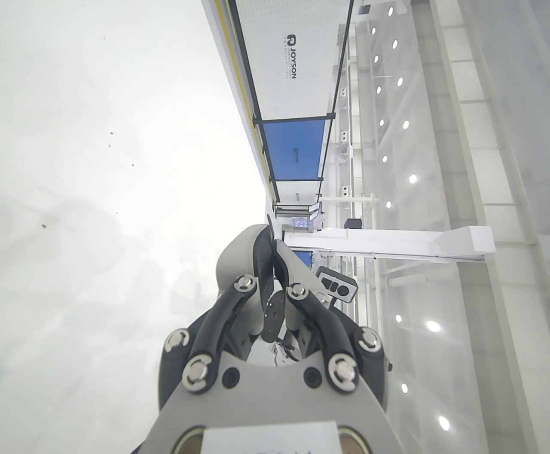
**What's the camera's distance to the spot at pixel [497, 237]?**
3.09 m.

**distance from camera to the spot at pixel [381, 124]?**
5.10 m.

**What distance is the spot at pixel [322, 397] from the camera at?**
0.06 m.

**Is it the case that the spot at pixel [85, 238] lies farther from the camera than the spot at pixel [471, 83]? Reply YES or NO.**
NO.

